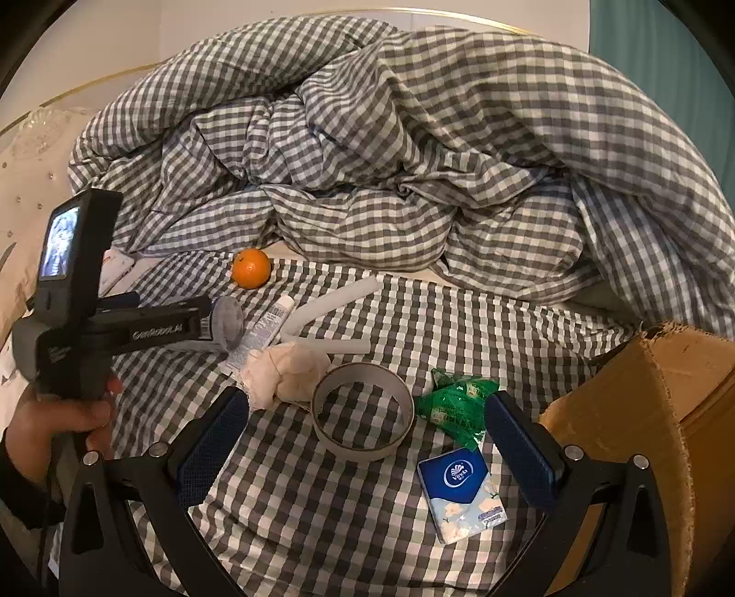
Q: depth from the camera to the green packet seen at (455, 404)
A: Approximately 21 cm
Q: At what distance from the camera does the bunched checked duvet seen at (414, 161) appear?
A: Approximately 29 cm
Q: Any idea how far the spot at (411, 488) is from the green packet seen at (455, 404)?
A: Approximately 8 cm
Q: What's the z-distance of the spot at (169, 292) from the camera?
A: Approximately 34 cm
